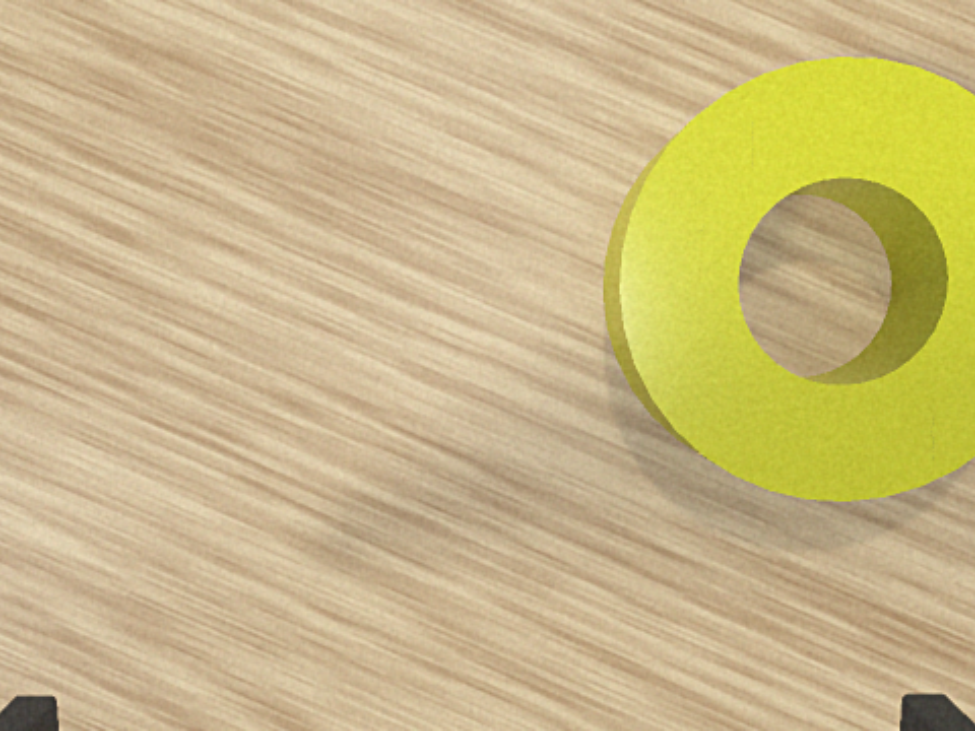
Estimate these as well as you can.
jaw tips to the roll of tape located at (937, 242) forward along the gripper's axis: 33 millimetres
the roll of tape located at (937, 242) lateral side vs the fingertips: Right
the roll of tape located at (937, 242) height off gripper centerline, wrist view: Up: 63 millimetres
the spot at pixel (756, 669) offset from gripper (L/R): Right: 51 millimetres
